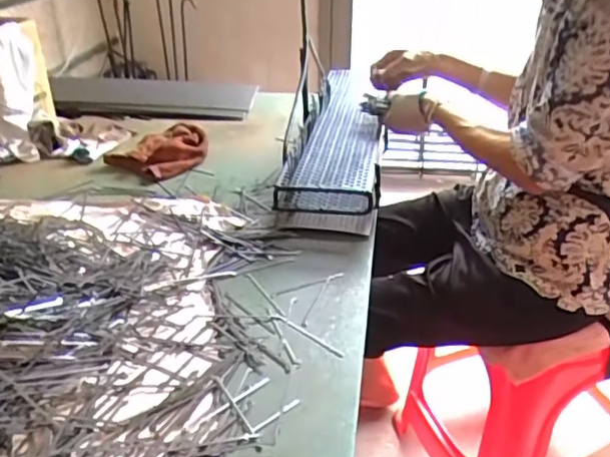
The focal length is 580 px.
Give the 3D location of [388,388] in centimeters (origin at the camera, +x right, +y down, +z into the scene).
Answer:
(19.5, 37.6, 136.0)

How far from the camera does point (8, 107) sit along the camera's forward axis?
1187mm

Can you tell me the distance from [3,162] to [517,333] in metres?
1.044

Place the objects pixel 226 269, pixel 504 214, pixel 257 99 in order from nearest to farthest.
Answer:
pixel 226 269 → pixel 504 214 → pixel 257 99

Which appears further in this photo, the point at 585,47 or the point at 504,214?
the point at 504,214

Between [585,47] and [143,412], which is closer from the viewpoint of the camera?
[143,412]

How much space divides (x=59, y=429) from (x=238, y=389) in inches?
7.34

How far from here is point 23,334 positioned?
0.654 meters

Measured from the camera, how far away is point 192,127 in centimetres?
124.7

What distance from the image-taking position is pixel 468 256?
0.952 metres

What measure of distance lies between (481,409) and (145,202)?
3.031ft

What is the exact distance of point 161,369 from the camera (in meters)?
0.658

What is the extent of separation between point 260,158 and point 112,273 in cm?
61.9

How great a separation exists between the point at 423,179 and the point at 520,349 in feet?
6.015

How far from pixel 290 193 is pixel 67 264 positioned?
13.90 inches

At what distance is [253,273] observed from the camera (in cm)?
83.2

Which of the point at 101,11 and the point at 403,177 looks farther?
the point at 403,177

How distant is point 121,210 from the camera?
98.7cm

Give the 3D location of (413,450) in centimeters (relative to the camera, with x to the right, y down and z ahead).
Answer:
(24.8, 50.9, 132.4)

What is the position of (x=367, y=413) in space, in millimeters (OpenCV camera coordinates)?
(148, 442, 1378)

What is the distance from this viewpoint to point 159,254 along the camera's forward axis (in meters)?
0.866

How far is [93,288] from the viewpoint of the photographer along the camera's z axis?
30.14 inches

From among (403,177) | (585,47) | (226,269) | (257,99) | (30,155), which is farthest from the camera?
(403,177)
